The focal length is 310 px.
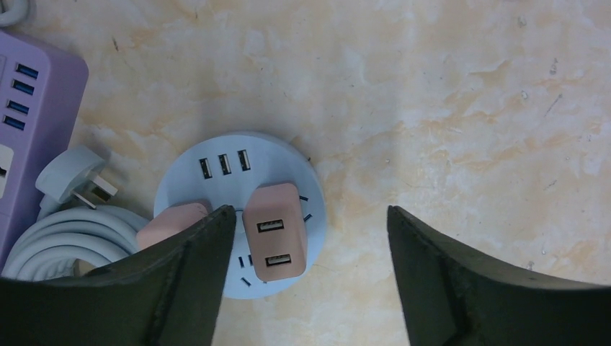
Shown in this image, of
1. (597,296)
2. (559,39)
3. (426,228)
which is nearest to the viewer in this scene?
(597,296)

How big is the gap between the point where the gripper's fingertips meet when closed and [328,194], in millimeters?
73

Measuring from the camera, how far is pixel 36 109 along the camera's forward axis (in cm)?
17.7

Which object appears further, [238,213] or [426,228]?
[238,213]

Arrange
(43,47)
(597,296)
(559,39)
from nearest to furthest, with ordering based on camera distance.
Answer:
1. (597,296)
2. (43,47)
3. (559,39)

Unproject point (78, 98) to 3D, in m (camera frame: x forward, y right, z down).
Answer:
(0.202, -0.152, -0.049)

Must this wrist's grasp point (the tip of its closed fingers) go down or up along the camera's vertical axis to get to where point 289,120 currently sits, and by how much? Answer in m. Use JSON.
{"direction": "up", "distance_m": 0.055}

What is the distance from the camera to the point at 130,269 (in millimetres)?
74

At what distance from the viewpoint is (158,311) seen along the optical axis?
0.075m

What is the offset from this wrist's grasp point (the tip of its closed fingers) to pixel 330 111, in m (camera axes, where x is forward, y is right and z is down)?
(0.060, 0.013, -0.061)

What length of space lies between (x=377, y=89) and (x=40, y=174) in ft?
0.696

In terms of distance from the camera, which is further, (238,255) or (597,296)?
(238,255)

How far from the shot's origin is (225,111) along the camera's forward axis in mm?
208

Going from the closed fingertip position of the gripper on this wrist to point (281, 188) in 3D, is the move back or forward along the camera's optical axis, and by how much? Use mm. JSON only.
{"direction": "forward", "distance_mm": 20}

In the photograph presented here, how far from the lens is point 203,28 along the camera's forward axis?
19.8 cm

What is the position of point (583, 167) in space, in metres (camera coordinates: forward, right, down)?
(0.220, 0.196, -0.004)

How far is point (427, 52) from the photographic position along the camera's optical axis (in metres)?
0.203

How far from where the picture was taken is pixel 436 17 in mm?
199

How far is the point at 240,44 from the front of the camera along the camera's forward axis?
200 millimetres

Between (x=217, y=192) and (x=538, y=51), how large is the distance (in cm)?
22.8

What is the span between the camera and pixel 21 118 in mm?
177

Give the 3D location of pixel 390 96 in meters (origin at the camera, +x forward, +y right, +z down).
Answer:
(0.208, 0.054, -0.051)

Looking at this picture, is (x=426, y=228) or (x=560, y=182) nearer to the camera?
(x=426, y=228)

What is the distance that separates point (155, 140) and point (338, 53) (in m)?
0.136

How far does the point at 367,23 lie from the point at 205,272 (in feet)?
0.576

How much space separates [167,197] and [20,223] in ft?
0.328

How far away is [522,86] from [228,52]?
198 millimetres
